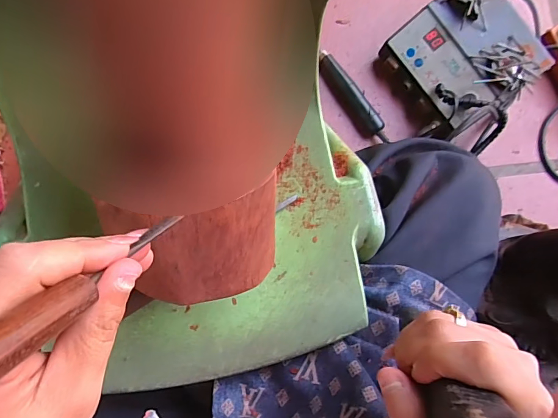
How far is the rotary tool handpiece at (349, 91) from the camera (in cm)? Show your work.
Endpoints: (319, 54), (385, 142)
True size ≈ 16.8 cm
Size in pixels = sqrt((385 - 319)^2 + (142 - 54)^2) = 110 px
Focal length ≈ 400 px
Depth = focal length * true size / size in pixels = 400 * 16.8 / 110 = 61.1 cm
